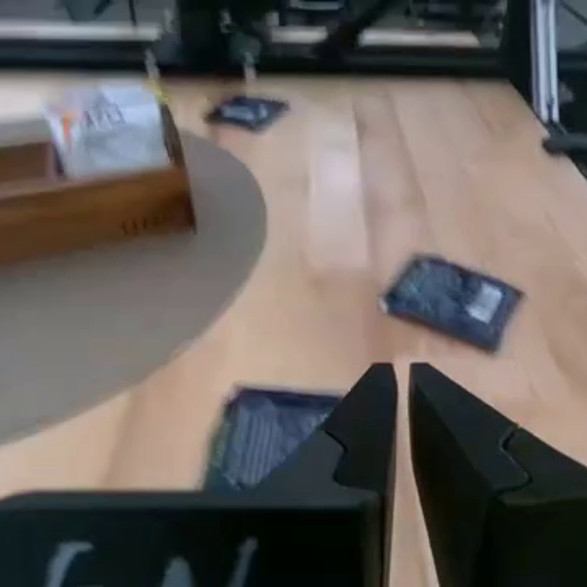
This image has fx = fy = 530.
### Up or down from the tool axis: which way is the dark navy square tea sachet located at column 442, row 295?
down

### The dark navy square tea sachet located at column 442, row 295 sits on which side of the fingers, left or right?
right

